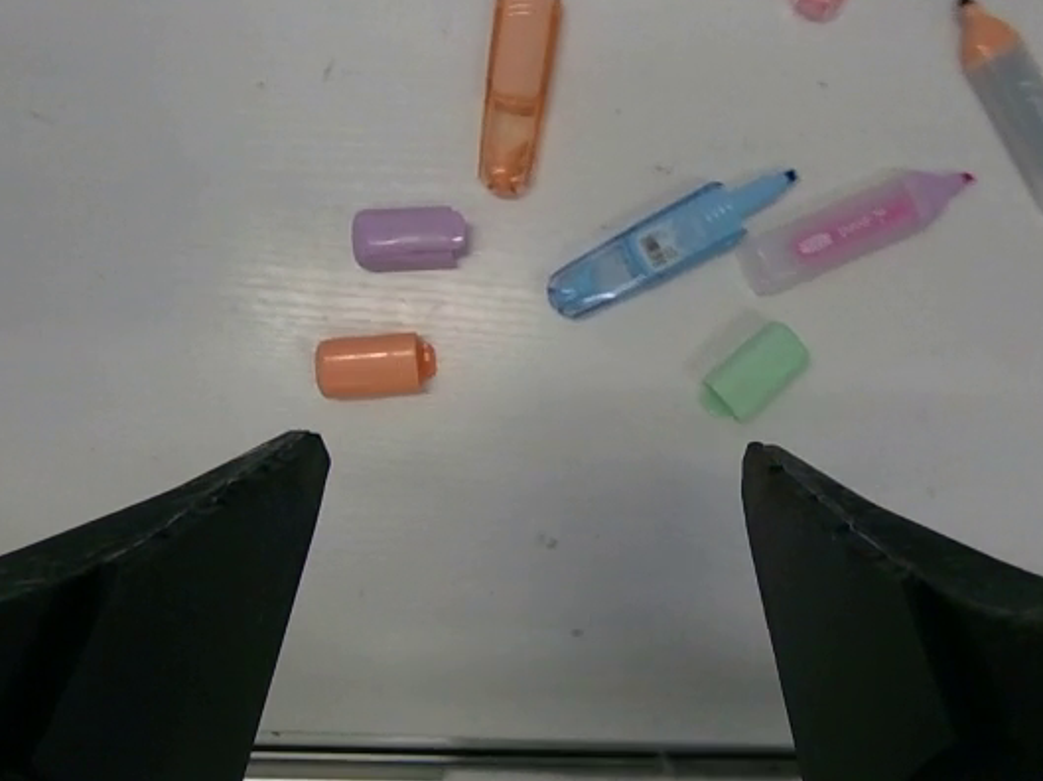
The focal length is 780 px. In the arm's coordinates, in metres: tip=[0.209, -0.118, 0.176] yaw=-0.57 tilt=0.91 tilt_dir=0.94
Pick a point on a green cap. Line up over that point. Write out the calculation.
Green cap: pixel (771, 359)
Spot straight below the gripper: (511, 417)
Error right in the picture ≈ 0.102 m
Error up in the picture ≈ 0.025 m
Picture right, in the arm's axes = (cos(yaw), sin(yaw)) = (cos(-0.57), sin(-0.57)) = (0.842, -0.540)
Picture up, in the arm's axes = (-sin(yaw), cos(yaw)) = (0.540, 0.842)
Move = error right × picture right + error up × picture up = 0.102 × (0.842, -0.540) + 0.025 × (0.540, 0.842) = (0.099, -0.034) m
Target = tip + move = (0.209, -0.118) + (0.099, -0.034) = (0.308, -0.152) m
Length of the move = √(0.099² + (-0.034)²) = 0.105 m
Lined up to begin with (within 0.02 m)? 0.105 ≥ 0.02, so no
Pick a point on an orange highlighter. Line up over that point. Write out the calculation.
Orange highlighter: pixel (527, 10)
Spot straight below the gripper: (511, 417)
Error right in the picture ≈ 0.004 m
Error up in the picture ≈ 0.162 m
Picture right, in the arm's axes = (cos(yaw), sin(yaw)) = (cos(-0.57), sin(-0.57)) = (0.842, -0.540)
Picture up, in the arm's axes = (-sin(yaw), cos(yaw)) = (0.540, 0.842)
Move = error right × picture right + error up × picture up = 0.004 × (0.842, -0.540) + 0.162 × (0.540, 0.842) = (0.091, 0.134) m
Target = tip + move = (0.209, -0.118) + (0.091, 0.134) = (0.300, 0.016) m
Length of the move = √(0.091² + 0.134²) = 0.162 m
Lined up to begin with (within 0.02 m)? 0.162 ≥ 0.02, so no
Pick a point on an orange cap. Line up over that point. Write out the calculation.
Orange cap: pixel (377, 365)
Spot straight below the gripper: (511, 417)
Error right in the picture ≈ -0.053 m
Error up in the picture ≈ 0.021 m
Picture right, in the arm's axes = (cos(yaw), sin(yaw)) = (cos(-0.57), sin(-0.57)) = (0.842, -0.540)
Picture up, in the arm's axes = (-sin(yaw), cos(yaw)) = (0.540, 0.842)
Move = error right × picture right + error up × picture up = -0.053 × (0.842, -0.540) + 0.021 × (0.540, 0.842) = (-0.033, 0.046) m
Target = tip + move = (0.209, -0.118) + (-0.033, 0.046) = (0.176, -0.072) m
Length of the move = √((-0.033)² + 0.046²) = 0.057 m
Lined up to begin with (within 0.02 m)? 0.057 ≥ 0.02, so no
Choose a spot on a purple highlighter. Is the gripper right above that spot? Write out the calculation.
Purple highlighter: pixel (409, 237)
Spot straight below the gripper: (511, 417)
Error right in the picture ≈ -0.041 m
Error up in the picture ≈ 0.070 m
Picture right, in the arm's axes = (cos(yaw), sin(yaw)) = (cos(-0.57), sin(-0.57)) = (0.842, -0.540)
Picture up, in the arm's axes = (-sin(yaw), cos(yaw)) = (0.540, 0.842)
Move = error right × picture right + error up × picture up = -0.041 × (0.842, -0.540) + 0.070 × (0.540, 0.842) = (0.003, 0.081) m
Target = tip + move = (0.209, -0.118) + (0.003, 0.081) = (0.212, -0.037) m
Length of the move = √(0.003² + 0.081²) = 0.081 m
Lined up (within 0.02 m)? 0.081 ≥ 0.02, so no
